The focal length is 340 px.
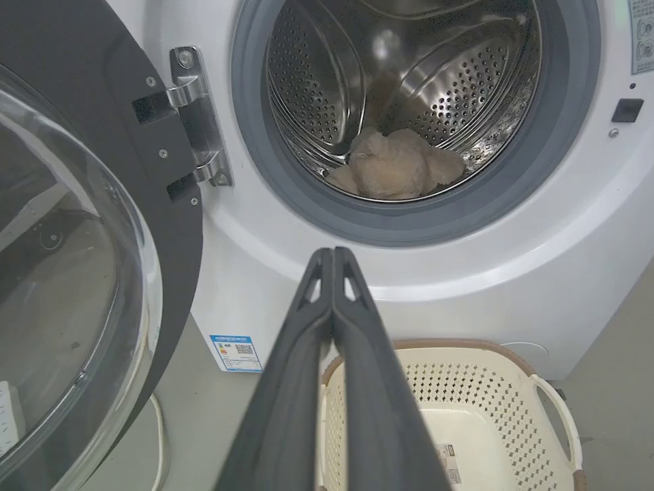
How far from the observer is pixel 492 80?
0.620 metres

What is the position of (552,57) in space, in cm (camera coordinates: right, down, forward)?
(20.8, -17.5, 28.7)

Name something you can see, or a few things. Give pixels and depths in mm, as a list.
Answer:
- plush (391, 167): 553 mm

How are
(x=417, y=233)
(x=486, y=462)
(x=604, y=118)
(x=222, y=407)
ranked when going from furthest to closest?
(x=222, y=407), (x=486, y=462), (x=417, y=233), (x=604, y=118)

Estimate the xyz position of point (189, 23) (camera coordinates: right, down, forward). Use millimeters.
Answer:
(-122, -194, 285)

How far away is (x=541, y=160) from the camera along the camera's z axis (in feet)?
1.071

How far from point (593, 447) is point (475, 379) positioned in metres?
0.215

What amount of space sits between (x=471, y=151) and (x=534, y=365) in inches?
16.34

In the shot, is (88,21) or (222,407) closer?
(88,21)

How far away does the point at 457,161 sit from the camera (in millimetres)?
627

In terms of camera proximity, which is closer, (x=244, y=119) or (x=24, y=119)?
(x=24, y=119)

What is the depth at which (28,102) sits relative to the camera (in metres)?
0.202

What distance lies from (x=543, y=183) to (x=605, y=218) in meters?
0.077

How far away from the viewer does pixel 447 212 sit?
15.88 inches

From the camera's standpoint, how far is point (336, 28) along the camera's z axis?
23.19 inches

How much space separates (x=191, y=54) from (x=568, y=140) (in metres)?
0.368

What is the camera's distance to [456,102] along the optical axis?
2.151 ft

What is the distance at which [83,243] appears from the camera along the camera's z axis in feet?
0.845
